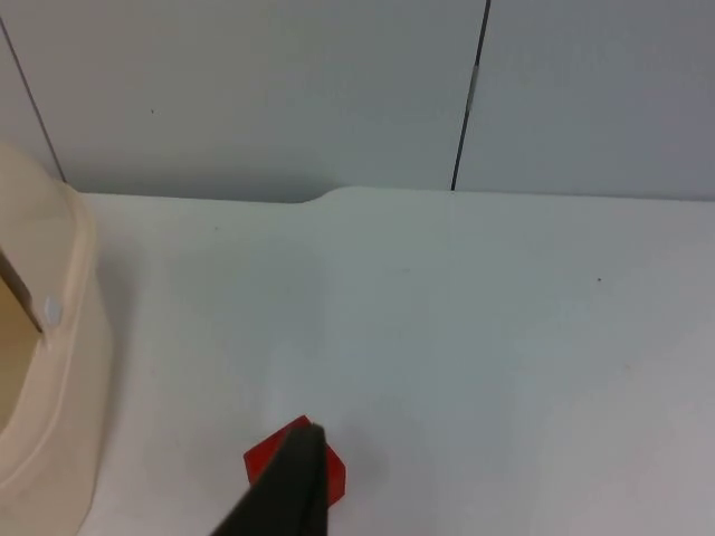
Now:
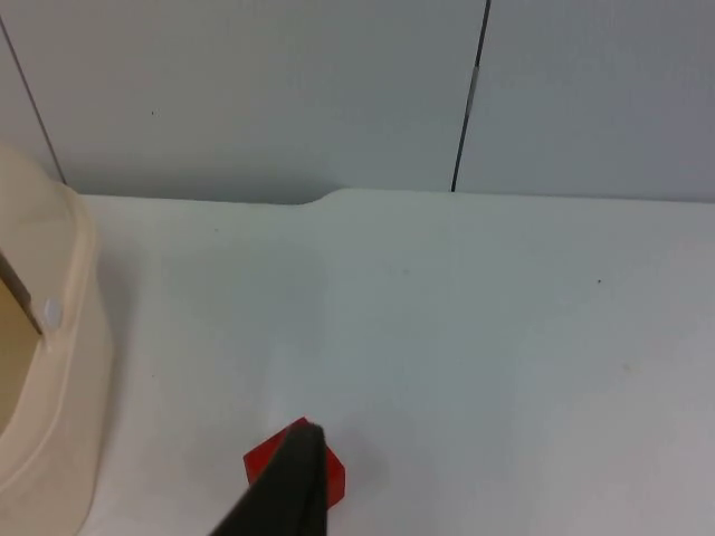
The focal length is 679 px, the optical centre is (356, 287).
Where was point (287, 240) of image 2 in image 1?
[287, 239]
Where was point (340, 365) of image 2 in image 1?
[340, 364]
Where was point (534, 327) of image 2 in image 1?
[534, 326]
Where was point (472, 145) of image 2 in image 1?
[471, 144]
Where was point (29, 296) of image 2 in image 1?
[29, 294]
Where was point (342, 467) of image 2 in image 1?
[342, 465]
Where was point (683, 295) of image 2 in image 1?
[682, 294]
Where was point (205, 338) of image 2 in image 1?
[204, 337]
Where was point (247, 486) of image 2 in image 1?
[248, 485]
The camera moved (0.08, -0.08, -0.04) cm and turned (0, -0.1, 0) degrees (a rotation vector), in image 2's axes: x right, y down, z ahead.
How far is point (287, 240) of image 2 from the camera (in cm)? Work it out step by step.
Match in image 1: (287, 239)
Lens distortion: small
Corrected for the turn = (287, 239) rotated by (0, 0.1, 0) degrees = (288, 239)
Shift in x = 288 - 287 = 1 px, too small to triangulate
Estimated depth ≈ 64.0 cm
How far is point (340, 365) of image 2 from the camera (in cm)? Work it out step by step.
Match in image 1: (340, 364)
Lens distortion: small
Corrected for the turn = (340, 364) rotated by (0, 0.1, 0) degrees = (341, 364)
Shift in x = 341 - 340 = 1 px, too small to triangulate
Estimated depth ≈ 54.9 cm
